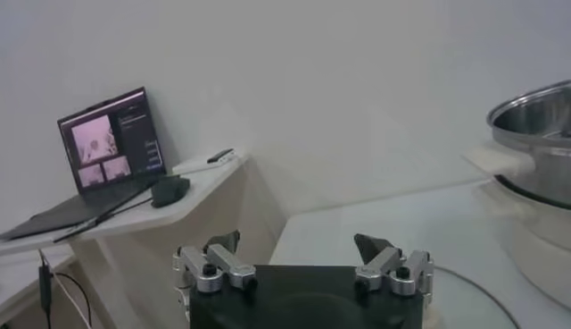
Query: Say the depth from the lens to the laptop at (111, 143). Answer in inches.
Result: 34.6 in
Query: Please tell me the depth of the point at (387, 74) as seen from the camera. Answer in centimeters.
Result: 66.4 cm
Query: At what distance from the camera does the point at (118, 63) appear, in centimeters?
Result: 82.8 cm
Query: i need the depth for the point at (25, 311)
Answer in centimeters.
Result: 97.3 cm
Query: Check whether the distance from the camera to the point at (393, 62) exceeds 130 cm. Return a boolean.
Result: false
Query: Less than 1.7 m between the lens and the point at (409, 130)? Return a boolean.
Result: true
